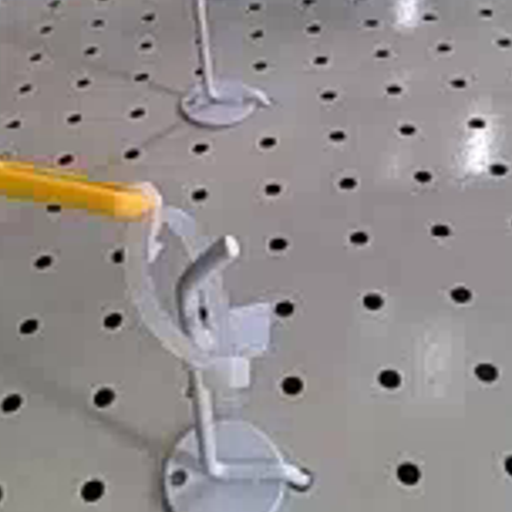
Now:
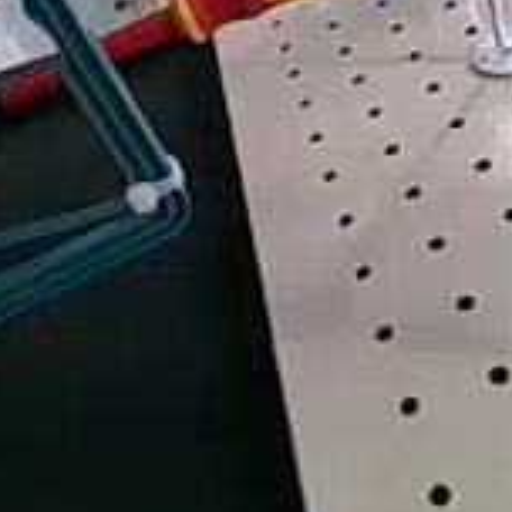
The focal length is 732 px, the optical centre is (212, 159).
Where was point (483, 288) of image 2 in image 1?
[51, 316]
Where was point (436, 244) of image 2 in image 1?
[42, 261]
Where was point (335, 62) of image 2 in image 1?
[77, 59]
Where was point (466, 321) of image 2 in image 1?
[18, 344]
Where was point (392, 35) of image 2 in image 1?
[139, 51]
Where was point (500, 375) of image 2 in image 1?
[12, 403]
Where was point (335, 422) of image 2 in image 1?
out of view
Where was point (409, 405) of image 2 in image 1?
out of view
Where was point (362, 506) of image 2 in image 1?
out of view
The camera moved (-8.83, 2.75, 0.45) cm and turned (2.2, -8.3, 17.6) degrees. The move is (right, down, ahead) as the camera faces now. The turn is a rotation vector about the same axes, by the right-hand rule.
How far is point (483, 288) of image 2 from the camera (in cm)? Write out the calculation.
Same point in image 1: (51, 316)
Lens distortion: small
Corrected for the turn = (51, 316) rotated by (-2.2, 8.3, -17.6) degrees = (215, 368)
Disparity in x = 215 - 483 = -268 px
Pixels from centre = 215 - 212 = 3 px
Depth = (focal length × move right - pixels from centre × move ahead) / disparity = (732 × (-8.83) - 3 × 0.45) / (-268) = (-6463.56 - 1.35) / (-268) = -6464.91 / (-268) = 24.1 cm
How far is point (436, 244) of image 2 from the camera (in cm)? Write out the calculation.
Same point in image 1: (42, 261)
Lens distortion: small
Corrected for the turn = (42, 261) rotated by (-2.2, 8.3, -17.6) degrees = (191, 317)
Disparity in x = 191 - 436 = -245 px
Pixels from centre = 191 - 212 = -21 px
Depth = (focal length × move right - pixels from centre × move ahead) / disparity = (732 × (-8.83) - (-21) × 0.45) / (-245) = (-6463.56 - (-9.45)) / (-245) = -6454.11 / (-245) = 26.3 cm
